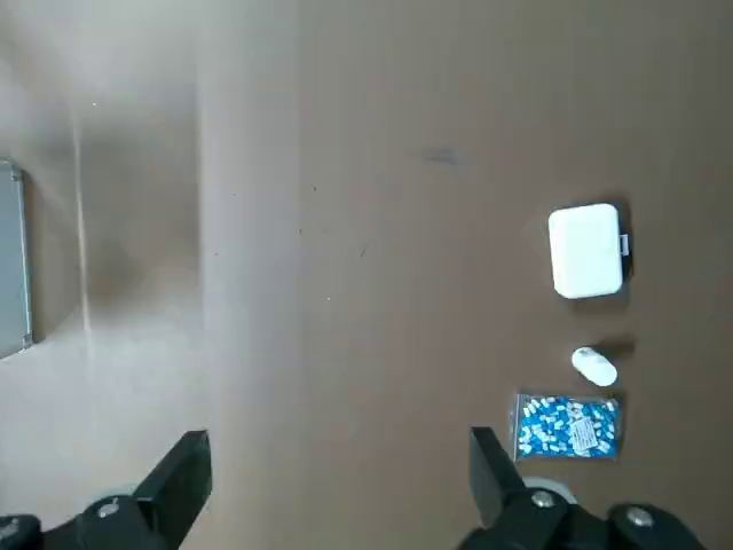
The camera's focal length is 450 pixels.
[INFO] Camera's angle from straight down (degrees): 8
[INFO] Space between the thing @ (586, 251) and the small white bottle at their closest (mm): 71
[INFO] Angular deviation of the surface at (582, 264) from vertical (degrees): 88
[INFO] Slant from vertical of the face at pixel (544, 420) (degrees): 86
